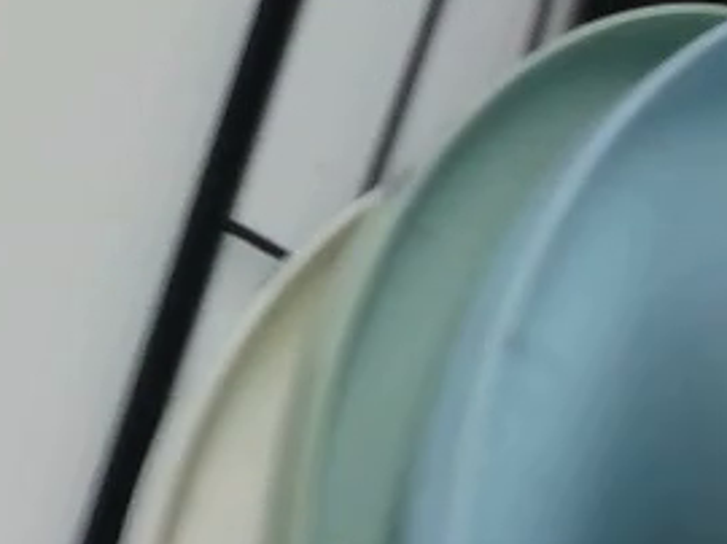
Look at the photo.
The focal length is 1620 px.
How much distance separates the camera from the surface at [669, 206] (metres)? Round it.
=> 0.27 m
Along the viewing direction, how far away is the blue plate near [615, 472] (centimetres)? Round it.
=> 26 cm
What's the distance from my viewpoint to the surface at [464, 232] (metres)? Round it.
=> 0.27 m
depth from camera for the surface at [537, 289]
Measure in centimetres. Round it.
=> 25 cm
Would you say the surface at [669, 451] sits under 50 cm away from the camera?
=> Yes
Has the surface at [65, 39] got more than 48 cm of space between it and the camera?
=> No
